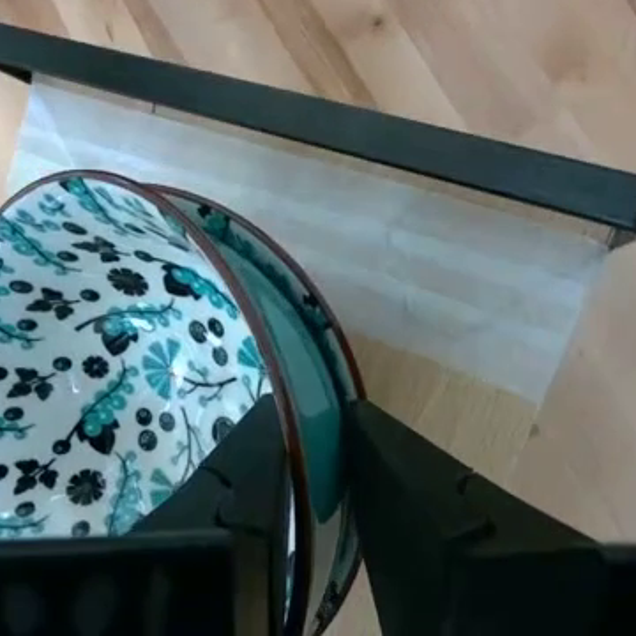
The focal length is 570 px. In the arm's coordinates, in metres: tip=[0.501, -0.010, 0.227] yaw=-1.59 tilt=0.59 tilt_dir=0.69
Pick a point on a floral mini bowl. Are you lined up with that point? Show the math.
Floral mini bowl: pixel (83, 354)
Spot straight below the gripper: (326, 423)
Error right in the picture ≈ -0.078 m
Error up in the picture ≈ 0.014 m
Picture right, in the arm's axes = (cos(yaw), sin(yaw)) = (cos(-1.59), sin(-1.59)) = (-0.019, -1.000)
Picture up, in the arm's axes = (-sin(yaw), cos(yaw)) = (1.000, -0.019)
Move = error right · picture right + error up · picture up = -0.078 · (-0.019, -1.000) + 0.014 · (1.000, -0.019) = (0.015, 0.078) m
Goal = tip + move = (0.501, -0.010) + (0.015, 0.078) = (0.516, 0.068) m
Distance to move = √(0.015² + 0.078²) = 0.079 m
Lined up (within 0.02 m)? 0.079 ≥ 0.02, so no
